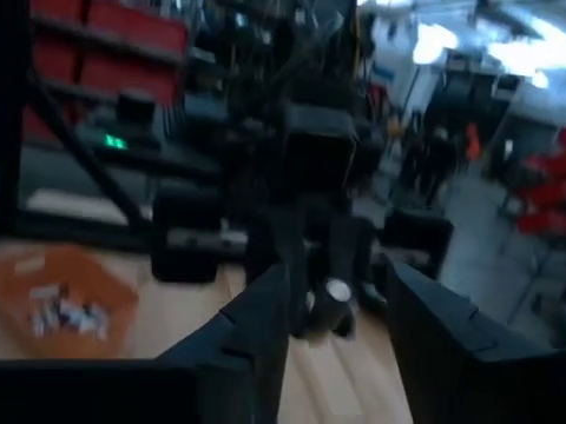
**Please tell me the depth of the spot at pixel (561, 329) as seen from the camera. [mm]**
about 2715 mm

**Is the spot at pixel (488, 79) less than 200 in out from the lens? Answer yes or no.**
yes

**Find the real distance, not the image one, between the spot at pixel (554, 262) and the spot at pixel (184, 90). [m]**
about 3.46 m

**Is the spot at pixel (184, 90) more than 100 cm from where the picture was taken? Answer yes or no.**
yes

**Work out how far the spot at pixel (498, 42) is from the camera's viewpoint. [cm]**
about 392 cm

